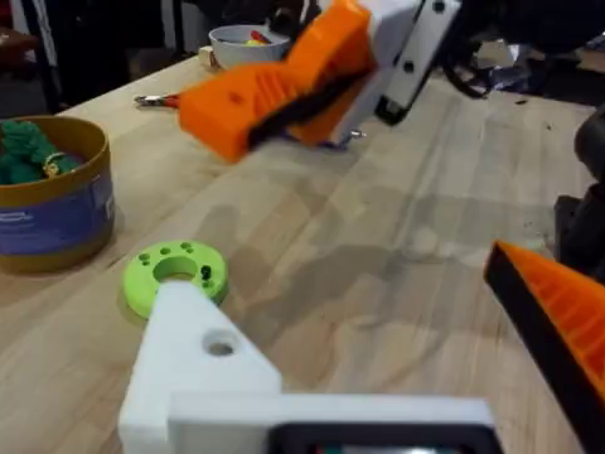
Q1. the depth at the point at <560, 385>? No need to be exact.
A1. About 18cm.

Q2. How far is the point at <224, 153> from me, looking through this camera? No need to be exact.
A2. That's 22cm.

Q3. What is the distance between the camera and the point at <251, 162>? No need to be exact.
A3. The point at <251, 162> sits about 60cm away.

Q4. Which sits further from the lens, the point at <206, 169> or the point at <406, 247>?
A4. The point at <206, 169> is further away.

